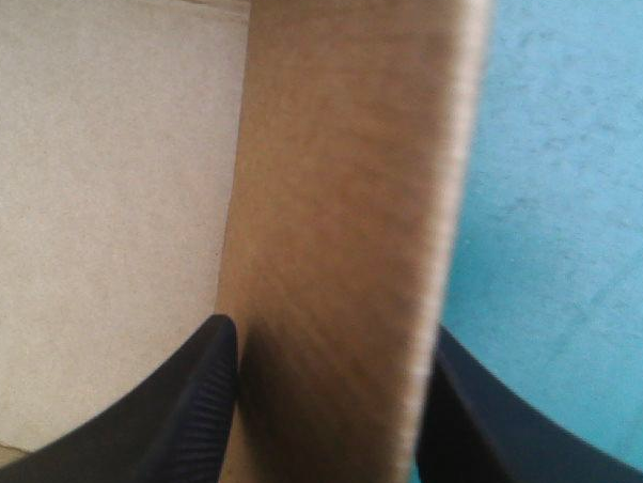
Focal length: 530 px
The Euclidean distance from the spot at pixel <335, 431> to the tray floor near <103, 176> measures 13.1 centimetres.
The depth of the tray floor near <103, 176> is 17.9 centimetres.
From the viewpoint of this photo, the spot at pixel <599, 209> is 15.8 centimetres away.
Taking depth into account, the spot at pixel <136, 223> and the spot at pixel <477, 186> are 11.4 centimetres apart.
In camera coordinates, the spot at pixel <96, 434> has a depth of 7.4 centimetres.
The z-distance from the camera to the spot at pixel <114, 149> is 17.7 centimetres.
The distance of the spot at pixel <574, 120> from the spot at pixel <599, 209> is about 2.8 centimetres.
